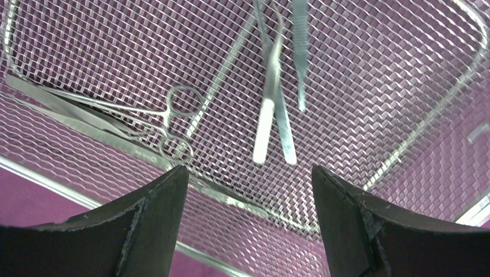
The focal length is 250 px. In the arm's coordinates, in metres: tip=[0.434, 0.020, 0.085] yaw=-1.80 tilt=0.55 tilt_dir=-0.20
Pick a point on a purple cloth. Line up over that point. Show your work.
Purple cloth: at (33, 206)
Spot straight below the gripper: (250, 139)
Gap right in the image ~ -0.208 m
Gap up in the image ~ -0.072 m
Image right, in the arm's axes = (cos(yaw), sin(yaw)) = (cos(-1.80), sin(-1.80)) = (-0.227, -0.974)
Image up, in the arm's axes = (-sin(yaw), cos(yaw)) = (0.974, -0.227)
Move = gap right * image right + gap up * image up = -0.208 * (-0.227, -0.974) + (-0.072) * (0.974, -0.227) = (-0.023, 0.219) m
Goal = tip + move = (0.434, 0.020) + (-0.023, 0.219) = (0.411, 0.239) m
Distance to move = sqrt((-0.023)**2 + 0.219**2) = 0.220 m
Lined up before moving (within 0.02 m)? 0.220 >= 0.02, so no
